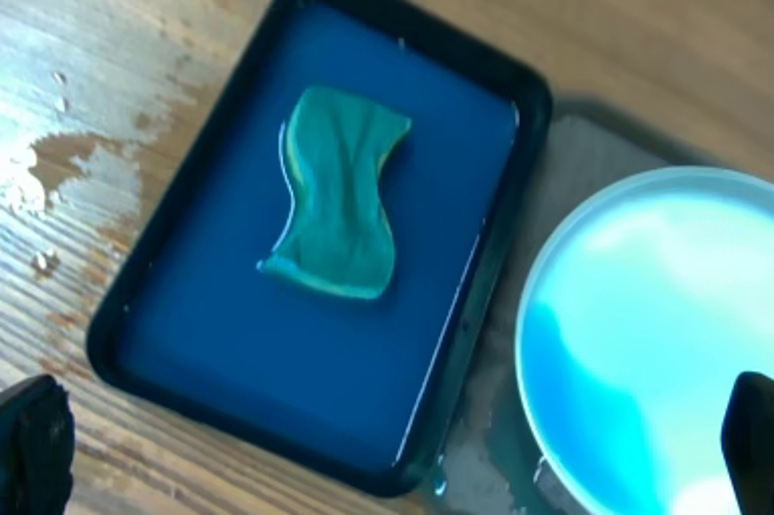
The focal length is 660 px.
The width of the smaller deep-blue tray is 19.3 cm.
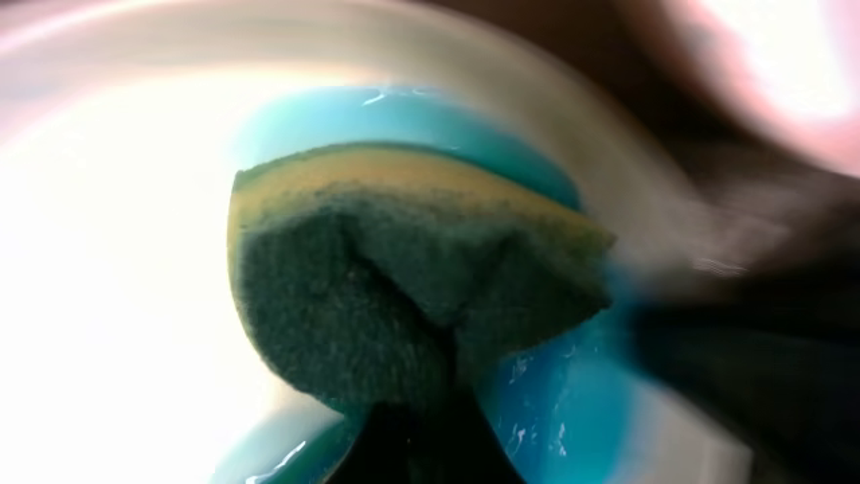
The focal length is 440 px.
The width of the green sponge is 5.3 cm.
